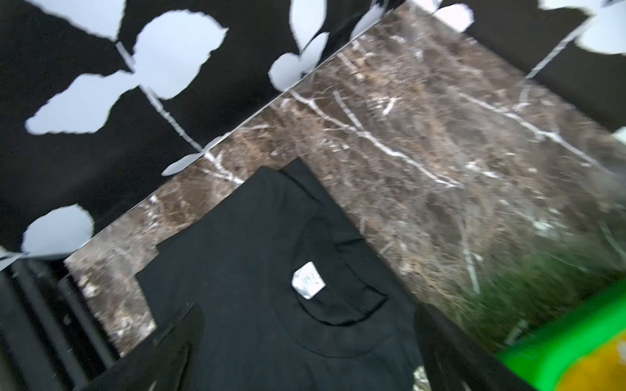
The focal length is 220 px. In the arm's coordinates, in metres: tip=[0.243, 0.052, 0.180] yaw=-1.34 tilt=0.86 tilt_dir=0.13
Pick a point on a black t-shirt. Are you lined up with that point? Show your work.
Black t-shirt: pixel (337, 340)
Where the gripper would land if lowered straight down: (293, 297)
Offset right in the picture ≈ 0.047 m
Offset up in the picture ≈ -0.038 m
Picture right, in the arm's axes = (cos(yaw), sin(yaw)) = (cos(-1.34), sin(-1.34)) = (0.229, -0.973)
Picture up, in the arm's axes = (-sin(yaw), cos(yaw)) = (0.973, 0.229)
Move = offset right × picture right + offset up × picture up = 0.047 × (0.229, -0.973) + (-0.038) × (0.973, 0.229) = (-0.026, -0.054) m
Target = tip + move = (0.243, 0.052) + (-0.026, -0.054) = (0.217, -0.002) m
Distance to move = √((-0.026)² + (-0.054)²) = 0.060 m
Lined up (within 0.02 m)? 0.060 ≥ 0.02, so no
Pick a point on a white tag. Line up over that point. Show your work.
White tag: pixel (307, 282)
Where the gripper would land if lowered straight down: (293, 297)
Offset right in the picture ≈ 0.016 m
Offset up in the picture ≈ 0.014 m
Picture right, in the arm's axes = (cos(yaw), sin(yaw)) = (cos(-1.34), sin(-1.34)) = (0.229, -0.973)
Picture up, in the arm's axes = (-sin(yaw), cos(yaw)) = (0.973, 0.229)
Move = offset right × picture right + offset up × picture up = 0.016 × (0.229, -0.973) + 0.014 × (0.973, 0.229) = (0.017, -0.012) m
Target = tip + move = (0.243, 0.052) + (0.017, -0.012) = (0.260, 0.040) m
Distance to move = √(0.017² + (-0.012)²) = 0.021 m
Lined up before the move (within 0.02 m)? 0.021 ≥ 0.02, so no
